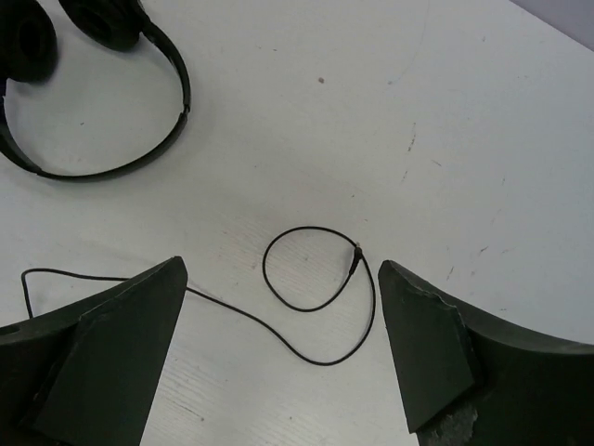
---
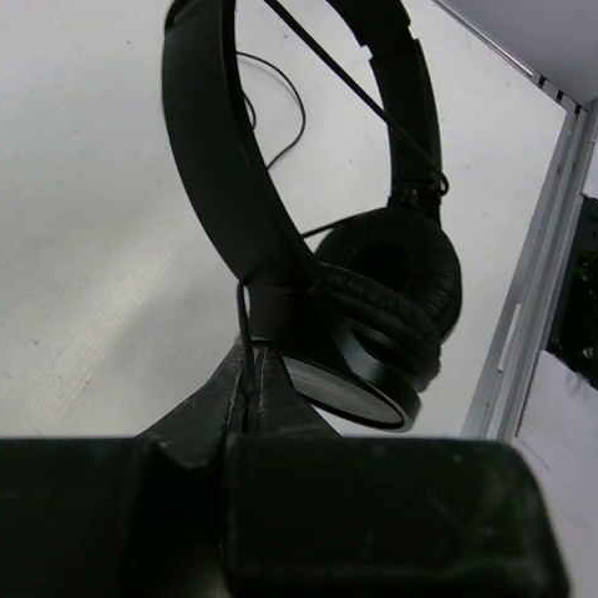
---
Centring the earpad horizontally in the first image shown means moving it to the right.
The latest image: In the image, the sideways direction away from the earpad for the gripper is left.
